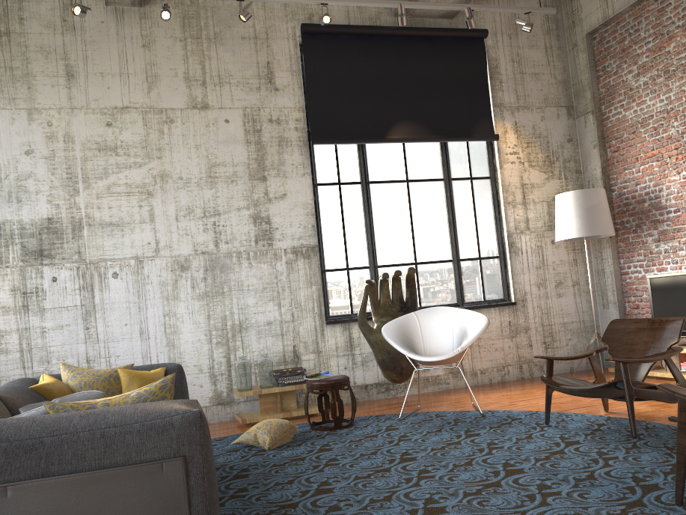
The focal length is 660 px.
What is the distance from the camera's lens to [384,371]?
7393 mm

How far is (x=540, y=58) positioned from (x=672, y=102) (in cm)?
198

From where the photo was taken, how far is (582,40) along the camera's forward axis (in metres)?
8.77

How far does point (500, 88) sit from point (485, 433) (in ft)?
16.5

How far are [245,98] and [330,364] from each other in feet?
10.6

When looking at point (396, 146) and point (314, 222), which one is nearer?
point (314, 222)

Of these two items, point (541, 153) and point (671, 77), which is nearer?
point (671, 77)

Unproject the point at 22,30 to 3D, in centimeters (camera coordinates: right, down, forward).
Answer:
(-339, -241, 705)

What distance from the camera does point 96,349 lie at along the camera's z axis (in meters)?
6.95

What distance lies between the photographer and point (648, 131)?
792 centimetres

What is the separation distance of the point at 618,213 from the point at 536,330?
1.81m

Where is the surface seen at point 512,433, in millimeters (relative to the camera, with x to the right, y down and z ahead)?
(1337, 1388, 5206)

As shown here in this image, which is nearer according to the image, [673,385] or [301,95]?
[673,385]

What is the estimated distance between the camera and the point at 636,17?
7982 mm

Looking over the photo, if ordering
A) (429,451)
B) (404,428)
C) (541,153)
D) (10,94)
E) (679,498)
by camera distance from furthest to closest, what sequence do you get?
(541,153), (10,94), (404,428), (429,451), (679,498)

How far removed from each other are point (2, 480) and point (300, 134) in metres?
6.13

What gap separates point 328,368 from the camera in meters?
7.66

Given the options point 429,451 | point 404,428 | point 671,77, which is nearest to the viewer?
point 429,451

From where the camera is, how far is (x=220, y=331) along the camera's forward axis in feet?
24.1

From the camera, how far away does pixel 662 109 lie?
7.70 metres

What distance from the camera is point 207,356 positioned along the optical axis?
7.27 meters

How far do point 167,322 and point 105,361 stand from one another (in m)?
0.75

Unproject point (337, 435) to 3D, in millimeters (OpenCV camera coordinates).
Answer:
(-46, 1568, 5823)
